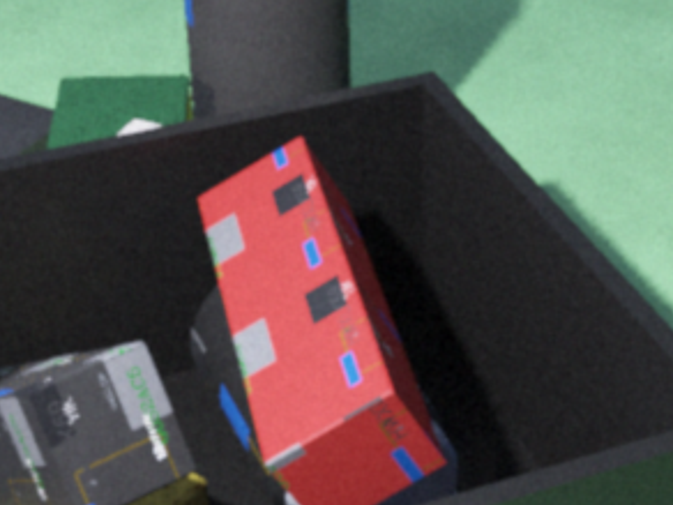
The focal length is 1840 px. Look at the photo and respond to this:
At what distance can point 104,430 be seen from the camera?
1.849ft

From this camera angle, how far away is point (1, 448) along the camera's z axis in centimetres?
59.6

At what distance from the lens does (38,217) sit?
739mm

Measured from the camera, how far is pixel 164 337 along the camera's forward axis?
31.20 inches

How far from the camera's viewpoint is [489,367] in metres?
0.774

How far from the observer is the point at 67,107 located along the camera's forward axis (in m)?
0.925

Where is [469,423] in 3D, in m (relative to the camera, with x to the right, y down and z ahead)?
(0.056, 0.072, 0.770)

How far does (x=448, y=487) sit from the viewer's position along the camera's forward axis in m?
0.689

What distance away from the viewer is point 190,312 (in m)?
0.790

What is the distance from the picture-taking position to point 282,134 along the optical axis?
76.1cm
